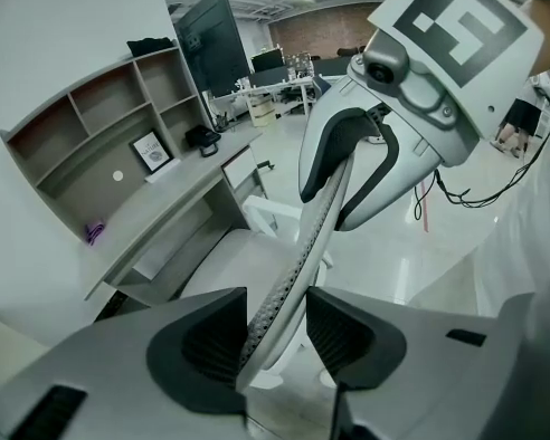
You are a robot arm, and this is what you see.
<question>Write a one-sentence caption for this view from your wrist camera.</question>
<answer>Two grippers hold a pale, perforated strip in an office beside a grey desk with shelves.</answer>
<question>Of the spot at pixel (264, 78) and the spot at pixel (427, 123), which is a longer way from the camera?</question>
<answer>the spot at pixel (264, 78)</answer>
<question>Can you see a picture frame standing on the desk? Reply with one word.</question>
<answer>Yes</answer>
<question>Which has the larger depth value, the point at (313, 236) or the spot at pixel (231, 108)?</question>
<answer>the spot at pixel (231, 108)</answer>
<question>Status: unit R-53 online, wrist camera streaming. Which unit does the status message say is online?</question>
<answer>Unit R-53</answer>
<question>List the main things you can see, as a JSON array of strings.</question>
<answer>["desk with shelves", "picture frame", "white chair", "black screen", "robot gripper", "black cable", "purple item", "brick wall"]</answer>
